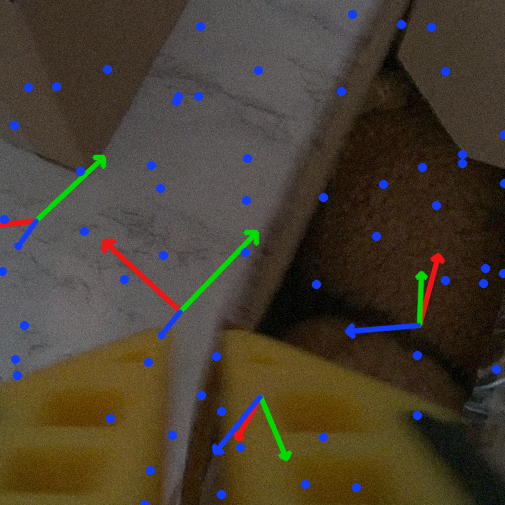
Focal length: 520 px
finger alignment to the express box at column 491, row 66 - right 0.11 m, then up 0.02 m
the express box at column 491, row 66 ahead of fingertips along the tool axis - 0.13 m
